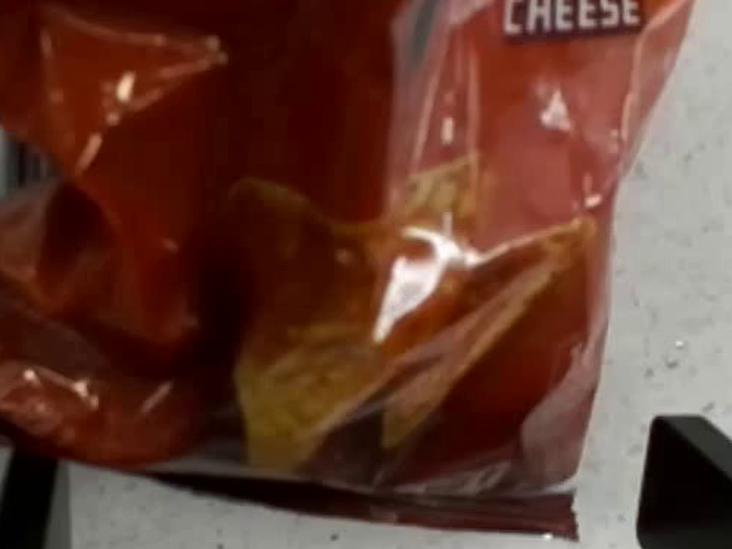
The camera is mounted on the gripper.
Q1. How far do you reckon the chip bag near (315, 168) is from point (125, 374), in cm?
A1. Approximately 3.4 cm.

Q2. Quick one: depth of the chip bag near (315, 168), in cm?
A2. Its depth is about 12.0 cm.

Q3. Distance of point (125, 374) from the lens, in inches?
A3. The camera is 5.1 in from point (125, 374).

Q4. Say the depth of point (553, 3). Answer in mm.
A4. Close to 128 mm.

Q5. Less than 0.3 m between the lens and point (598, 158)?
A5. yes

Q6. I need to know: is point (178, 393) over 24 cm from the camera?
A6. no

